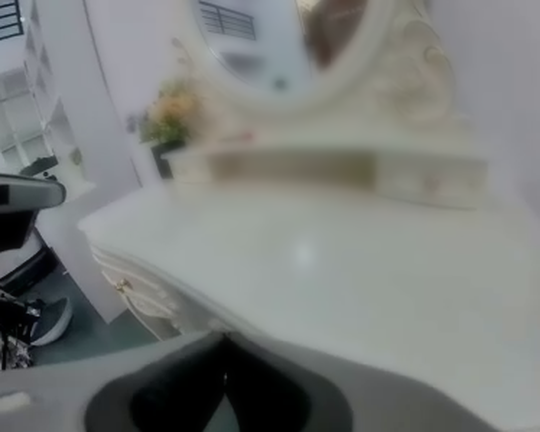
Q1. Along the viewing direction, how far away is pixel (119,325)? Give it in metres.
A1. Approximately 1.253 meters

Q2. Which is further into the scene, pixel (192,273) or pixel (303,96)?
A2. Pixel (303,96)

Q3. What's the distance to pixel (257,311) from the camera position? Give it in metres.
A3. Approximately 0.205 meters

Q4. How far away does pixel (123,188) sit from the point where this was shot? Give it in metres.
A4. Approximately 1.050 meters

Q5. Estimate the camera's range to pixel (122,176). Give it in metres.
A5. Approximately 1.025 meters

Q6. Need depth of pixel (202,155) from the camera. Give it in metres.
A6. Approximately 0.544 meters

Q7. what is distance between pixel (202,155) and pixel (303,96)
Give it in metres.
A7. Approximately 0.287 meters

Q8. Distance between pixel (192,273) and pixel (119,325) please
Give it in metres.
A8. Approximately 1.581 meters

